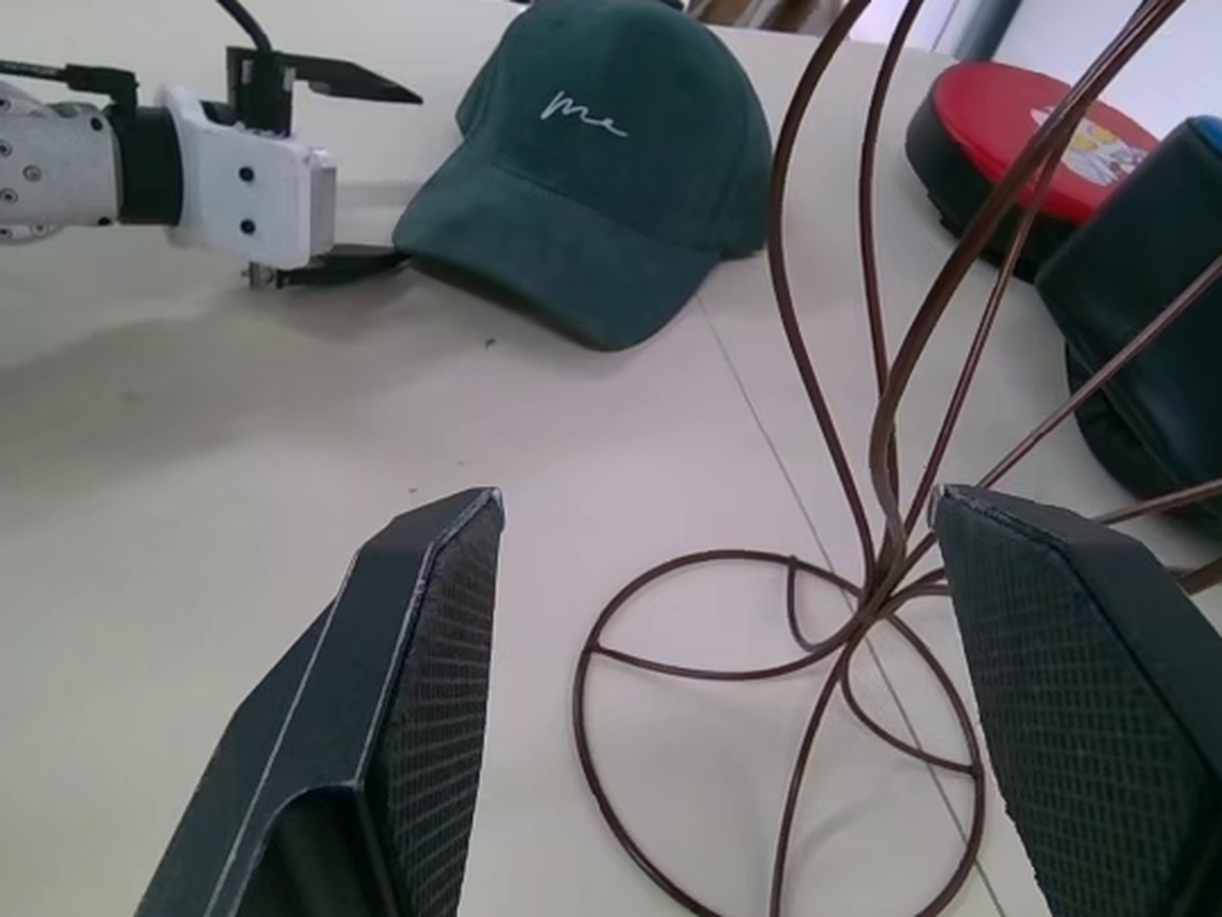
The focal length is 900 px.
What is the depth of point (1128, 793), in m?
0.07
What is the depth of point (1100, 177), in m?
0.56
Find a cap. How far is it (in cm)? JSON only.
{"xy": [607, 175], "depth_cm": 45.5}
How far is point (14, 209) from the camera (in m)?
0.31
